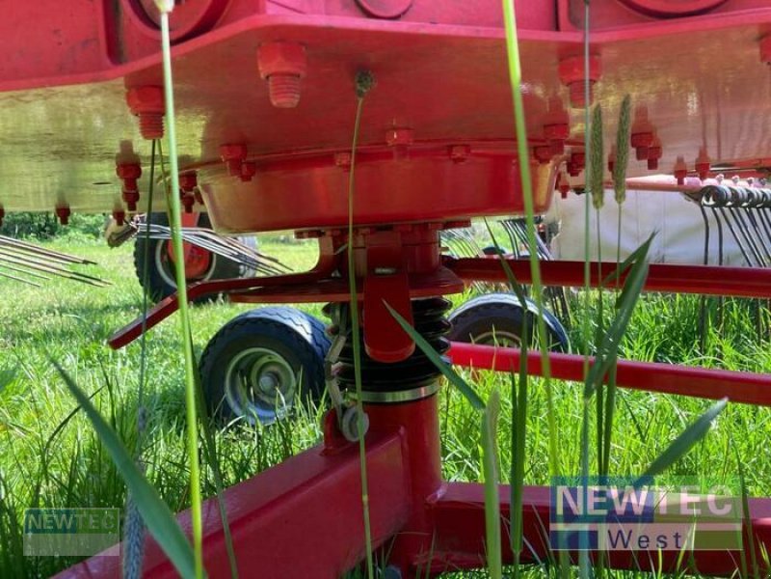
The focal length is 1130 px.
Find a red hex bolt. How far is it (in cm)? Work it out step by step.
Position in the image: (282, 71)
Opposite edges: (279, 42), (287, 107)
Apparent size = sqrt((287 - 279)^2 + (107 - 42)^2) = 65 px
Real size: about 7.2 cm
Depth = focal length * real size / apparent size = 1130 * 7.2 / 65 = 125.2 cm
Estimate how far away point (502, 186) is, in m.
1.924
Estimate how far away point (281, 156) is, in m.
1.875
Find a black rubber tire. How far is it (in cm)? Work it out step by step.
Position in the image: (274, 339)
Opposite edges: (202, 387), (324, 329)
Apparent size = sqrt((324 - 202)^2 + (387 - 329)^2) = 135 px
Real size: about 42.7 cm
Depth = focal length * real size / apparent size = 1130 * 42.7 / 135 = 357.4 cm
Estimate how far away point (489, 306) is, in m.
4.007
